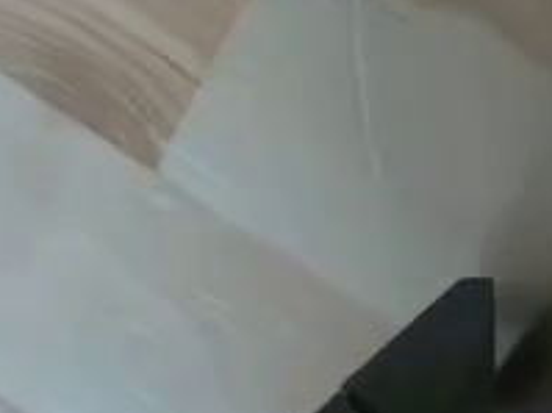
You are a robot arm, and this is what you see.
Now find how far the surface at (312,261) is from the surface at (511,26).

approx 40mm

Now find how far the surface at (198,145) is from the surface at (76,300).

approx 30mm

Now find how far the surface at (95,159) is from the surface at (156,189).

approx 9mm

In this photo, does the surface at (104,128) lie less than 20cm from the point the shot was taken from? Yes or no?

yes

